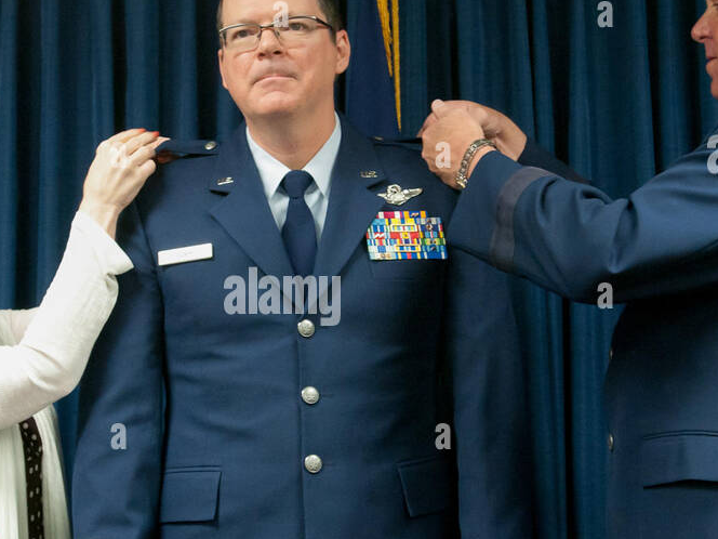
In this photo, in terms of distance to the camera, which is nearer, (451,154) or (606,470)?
(451,154)

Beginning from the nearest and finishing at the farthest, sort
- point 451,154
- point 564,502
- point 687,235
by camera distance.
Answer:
point 687,235 < point 451,154 < point 564,502

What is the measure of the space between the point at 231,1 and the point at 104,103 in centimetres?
80

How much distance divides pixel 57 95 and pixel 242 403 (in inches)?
46.3

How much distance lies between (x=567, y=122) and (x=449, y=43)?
34cm

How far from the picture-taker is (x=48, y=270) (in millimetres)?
2898

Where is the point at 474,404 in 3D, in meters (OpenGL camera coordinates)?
(0.20, -0.23, -2.13)

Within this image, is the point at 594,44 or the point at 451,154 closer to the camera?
the point at 451,154

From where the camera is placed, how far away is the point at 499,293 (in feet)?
7.23

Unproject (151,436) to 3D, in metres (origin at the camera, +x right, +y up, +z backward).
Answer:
(-0.36, -0.29, -2.12)

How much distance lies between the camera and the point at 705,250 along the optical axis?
6.09ft

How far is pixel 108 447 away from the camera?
6.87ft

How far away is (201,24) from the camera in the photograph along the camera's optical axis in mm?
3042

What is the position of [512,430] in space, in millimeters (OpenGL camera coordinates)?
(261, -275, -2140)

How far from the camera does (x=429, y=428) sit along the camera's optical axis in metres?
2.19

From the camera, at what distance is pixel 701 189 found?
1.88 meters

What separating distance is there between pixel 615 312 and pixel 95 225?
4.27 ft

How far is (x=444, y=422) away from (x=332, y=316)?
0.31 m

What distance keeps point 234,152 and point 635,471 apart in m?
0.91

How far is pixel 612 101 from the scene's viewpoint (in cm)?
302

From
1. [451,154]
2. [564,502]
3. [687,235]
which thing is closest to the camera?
[687,235]

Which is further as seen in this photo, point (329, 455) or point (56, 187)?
point (56, 187)

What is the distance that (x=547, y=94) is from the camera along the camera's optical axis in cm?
298
